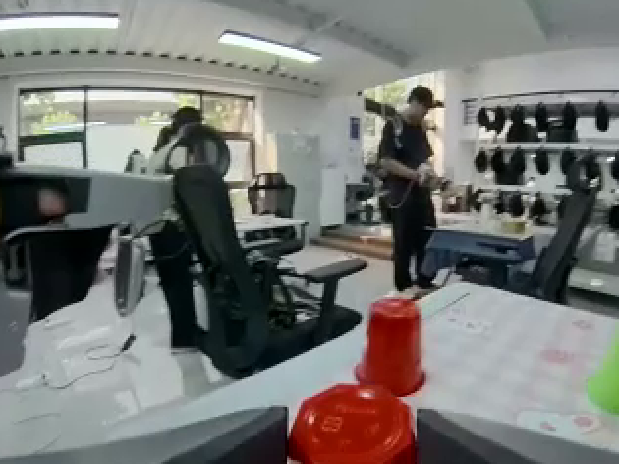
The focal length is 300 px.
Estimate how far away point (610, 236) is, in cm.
208.5
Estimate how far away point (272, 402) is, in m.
0.25
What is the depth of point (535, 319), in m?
0.40
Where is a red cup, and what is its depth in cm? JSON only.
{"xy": [390, 366], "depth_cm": 25.7}
